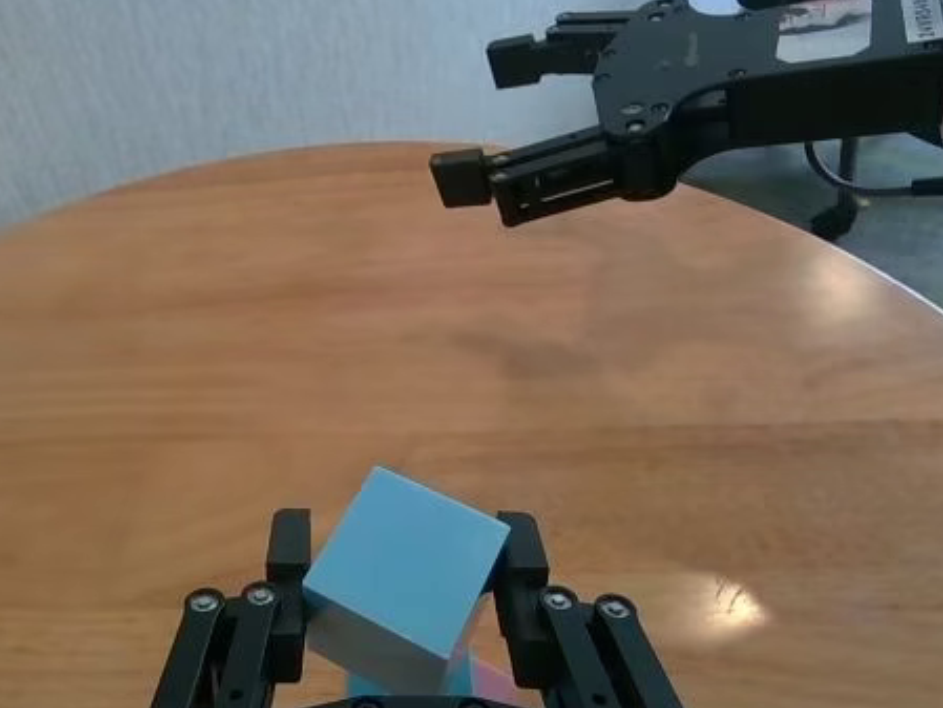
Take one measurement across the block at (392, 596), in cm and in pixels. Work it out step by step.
Physical size ≈ 3.9 cm
Opposite edges: (357, 673), (440, 494)
Size in the image = √((440 − 357)² + (673 − 494)²) = 197 px
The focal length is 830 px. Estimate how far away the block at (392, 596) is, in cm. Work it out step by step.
Distance = focal length × physical size / size in the image = 830 × 3.9 / 197 = 16.4 cm
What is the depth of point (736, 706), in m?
0.233
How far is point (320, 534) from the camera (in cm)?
29.6
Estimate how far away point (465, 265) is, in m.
0.398
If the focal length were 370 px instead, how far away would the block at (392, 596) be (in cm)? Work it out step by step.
Distance = focal length × physical size / size in the image = 370 × 3.9 / 197 = 7.3 cm
